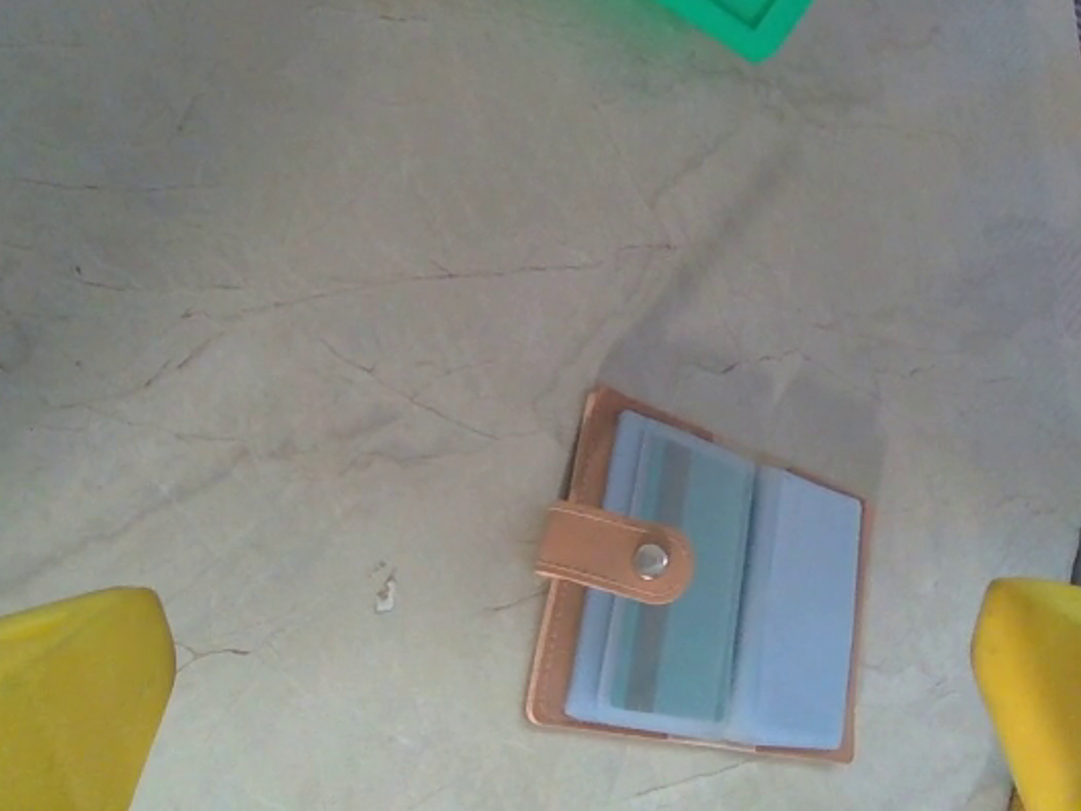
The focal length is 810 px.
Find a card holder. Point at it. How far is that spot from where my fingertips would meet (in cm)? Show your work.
Where the fingertips would meet: at (570, 626), depth: about 9.3 cm
Card holder: at (742, 662), depth: about 27.8 cm
Forward = object depth - fingertip depth = 27.8 - 9.3 = 18.5 cm
Right of the fingertips: about 6.1 cm
Down from the fingertips: about 8.3 cm
Straight-line distance = sqrt(forward^2 + right^2 + down^2) = sqrt(18.5^2 + 6.1^2 + 8.3^2) = 21.2 cm
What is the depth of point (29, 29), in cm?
18.3
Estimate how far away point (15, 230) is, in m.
0.176
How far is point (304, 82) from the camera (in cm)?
22.3
